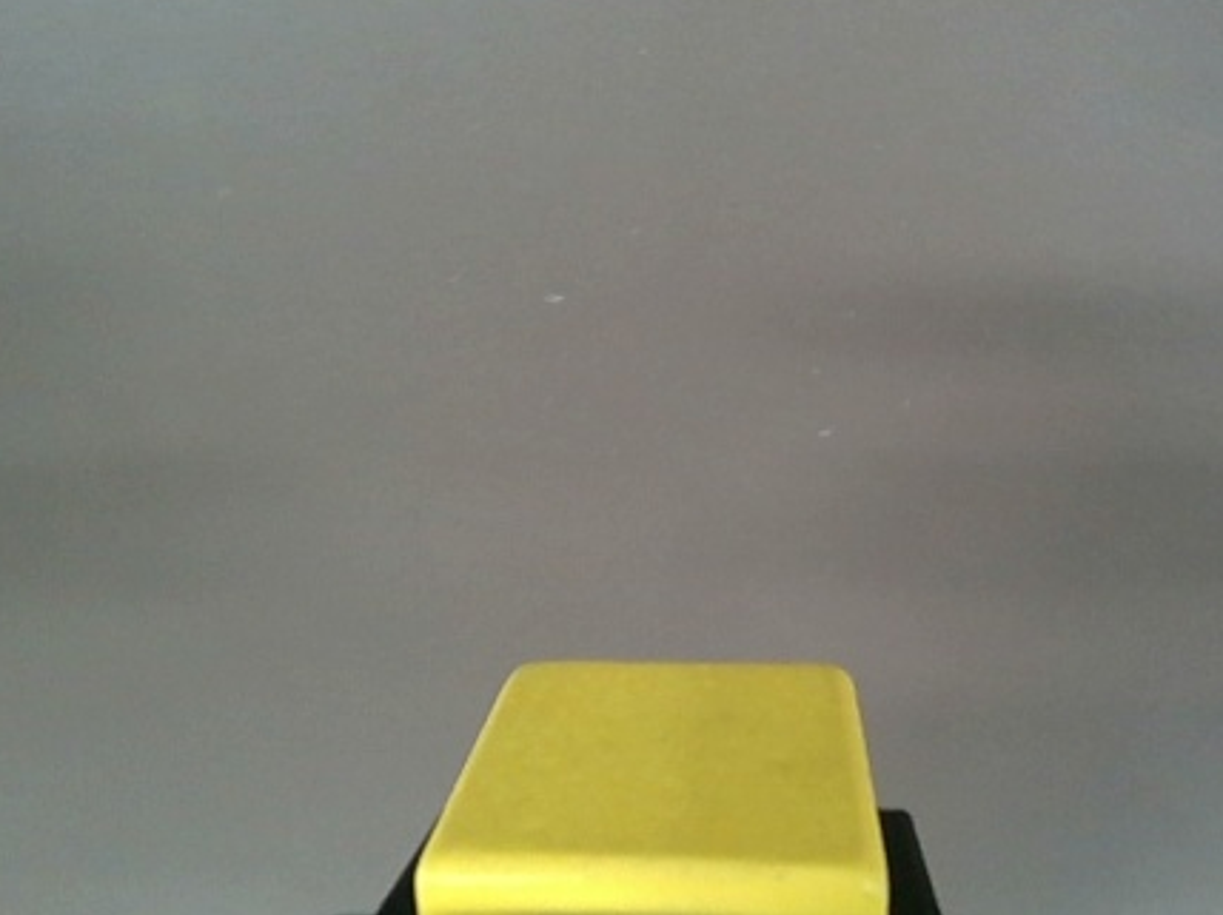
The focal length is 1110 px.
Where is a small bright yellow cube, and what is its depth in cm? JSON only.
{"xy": [651, 879], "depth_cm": 11.7}
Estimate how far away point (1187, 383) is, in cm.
47.6
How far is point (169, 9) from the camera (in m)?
0.396
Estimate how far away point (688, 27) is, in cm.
41.1
